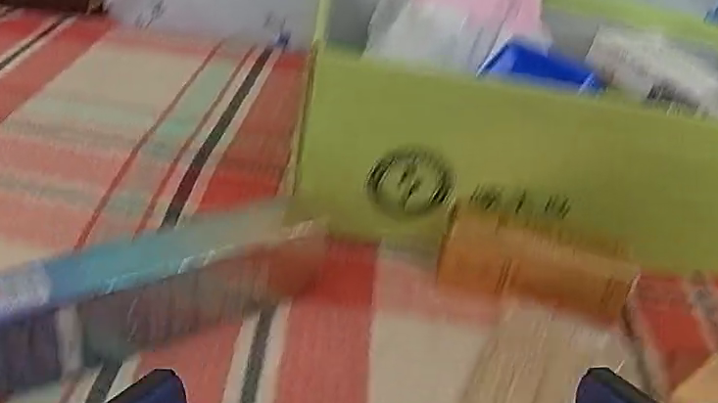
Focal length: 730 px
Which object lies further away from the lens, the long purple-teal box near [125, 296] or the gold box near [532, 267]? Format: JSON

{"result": "gold box"}

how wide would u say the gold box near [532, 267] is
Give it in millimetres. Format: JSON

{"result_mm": 28}

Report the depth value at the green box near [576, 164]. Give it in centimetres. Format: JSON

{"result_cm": 29.7}

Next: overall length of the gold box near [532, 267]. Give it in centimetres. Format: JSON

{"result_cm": 8.1}

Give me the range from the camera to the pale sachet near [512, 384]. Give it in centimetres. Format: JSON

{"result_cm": 25.9}

